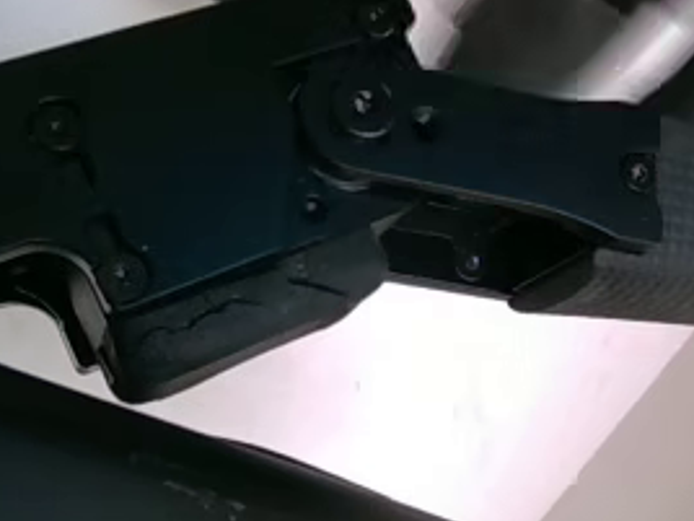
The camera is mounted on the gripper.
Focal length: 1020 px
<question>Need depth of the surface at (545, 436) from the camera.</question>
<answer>621mm.</answer>
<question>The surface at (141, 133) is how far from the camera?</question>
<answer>84mm.</answer>
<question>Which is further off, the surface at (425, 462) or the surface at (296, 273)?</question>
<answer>The surface at (425, 462).</answer>
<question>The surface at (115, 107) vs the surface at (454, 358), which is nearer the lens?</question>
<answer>The surface at (115, 107).</answer>
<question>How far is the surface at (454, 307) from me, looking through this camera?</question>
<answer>440mm.</answer>
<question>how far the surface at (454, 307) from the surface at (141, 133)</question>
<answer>362mm.</answer>
